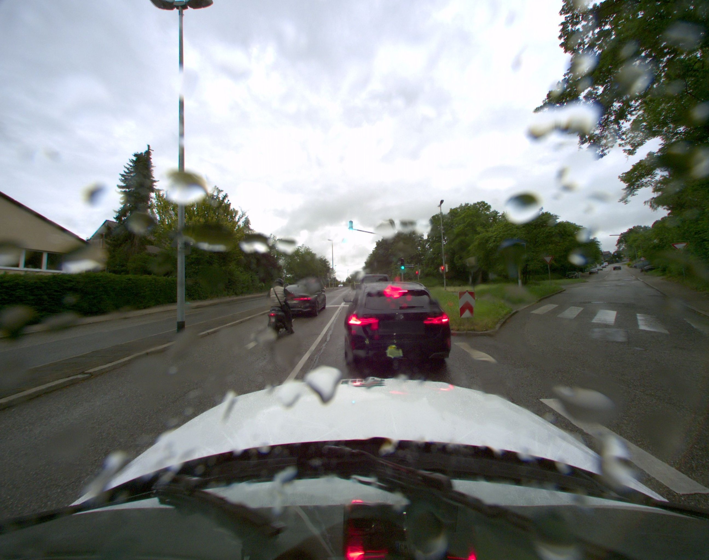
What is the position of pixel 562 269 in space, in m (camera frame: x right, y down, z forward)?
(50.41, -2.10, 65.78)

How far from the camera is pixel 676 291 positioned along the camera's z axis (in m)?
15.2

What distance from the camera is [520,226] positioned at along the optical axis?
17350mm

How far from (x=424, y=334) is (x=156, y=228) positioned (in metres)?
28.2

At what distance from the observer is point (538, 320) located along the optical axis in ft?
29.1

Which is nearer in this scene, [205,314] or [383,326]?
[383,326]

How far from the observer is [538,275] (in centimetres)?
5405

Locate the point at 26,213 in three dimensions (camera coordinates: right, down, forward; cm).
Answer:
(-2297, -443, 1833)

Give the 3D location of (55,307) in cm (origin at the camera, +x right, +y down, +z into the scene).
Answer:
(-1431, 134, 1247)

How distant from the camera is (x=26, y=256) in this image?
18.4 meters

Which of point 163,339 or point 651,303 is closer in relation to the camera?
point 163,339

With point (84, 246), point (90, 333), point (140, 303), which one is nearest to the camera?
point (90, 333)

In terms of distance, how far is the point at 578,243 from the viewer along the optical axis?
54.2 m

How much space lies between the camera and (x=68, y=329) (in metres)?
10.9

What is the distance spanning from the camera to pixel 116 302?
15.6 m

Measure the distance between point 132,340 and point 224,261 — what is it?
23850 millimetres

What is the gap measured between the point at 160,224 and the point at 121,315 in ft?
41.4

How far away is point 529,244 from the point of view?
700 inches

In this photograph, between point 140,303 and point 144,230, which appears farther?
point 144,230

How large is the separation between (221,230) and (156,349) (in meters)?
22.7

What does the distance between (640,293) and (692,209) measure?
196 inches

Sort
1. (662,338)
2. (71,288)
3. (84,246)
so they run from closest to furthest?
(662,338) → (71,288) → (84,246)

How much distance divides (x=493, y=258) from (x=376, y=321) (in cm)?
1850
